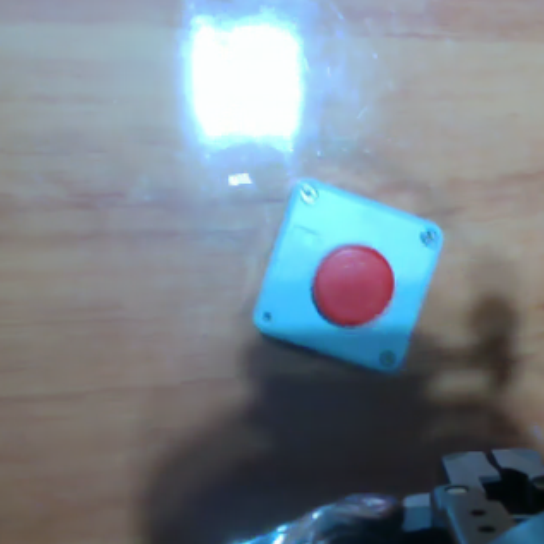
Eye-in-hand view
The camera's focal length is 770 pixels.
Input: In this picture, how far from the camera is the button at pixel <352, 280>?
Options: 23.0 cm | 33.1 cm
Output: 33.1 cm
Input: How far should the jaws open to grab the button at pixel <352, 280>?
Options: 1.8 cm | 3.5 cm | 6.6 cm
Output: 3.5 cm
